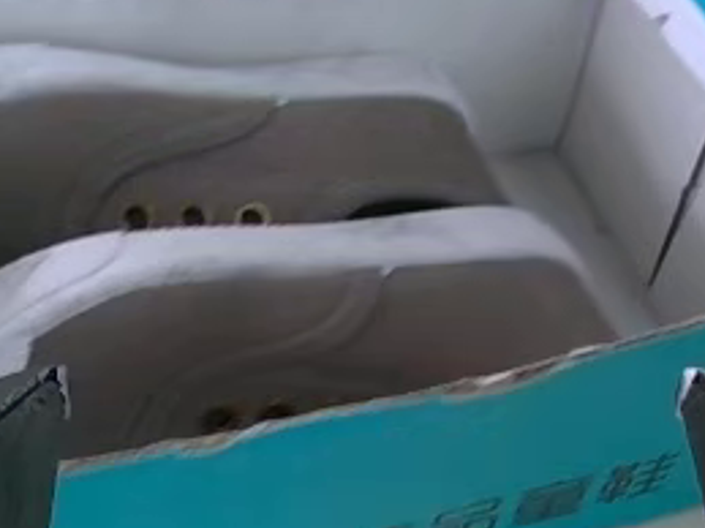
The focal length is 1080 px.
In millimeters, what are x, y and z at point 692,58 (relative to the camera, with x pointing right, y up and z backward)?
(74, 44, -241)

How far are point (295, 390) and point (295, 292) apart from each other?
0.019 metres

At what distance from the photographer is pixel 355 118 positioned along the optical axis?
23.3cm

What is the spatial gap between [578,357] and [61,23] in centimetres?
13.4

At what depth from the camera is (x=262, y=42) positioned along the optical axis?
251 millimetres

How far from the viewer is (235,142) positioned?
22.7cm

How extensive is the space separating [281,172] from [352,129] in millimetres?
18

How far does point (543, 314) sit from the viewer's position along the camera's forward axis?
0.204 meters

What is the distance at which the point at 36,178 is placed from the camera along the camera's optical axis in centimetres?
21.5

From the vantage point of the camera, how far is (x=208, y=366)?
19.0cm

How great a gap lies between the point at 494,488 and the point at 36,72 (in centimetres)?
12.2

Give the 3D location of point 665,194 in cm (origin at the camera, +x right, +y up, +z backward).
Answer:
(7.4, 1.6, -26.1)

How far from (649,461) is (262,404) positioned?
0.077 meters

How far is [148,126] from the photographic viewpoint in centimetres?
22.1

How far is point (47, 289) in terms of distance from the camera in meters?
0.182

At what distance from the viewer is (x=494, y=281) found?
0.657 ft

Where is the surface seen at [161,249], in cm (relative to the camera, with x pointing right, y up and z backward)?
(-3.4, 0.3, -18.7)

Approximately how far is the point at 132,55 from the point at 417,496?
0.119 metres
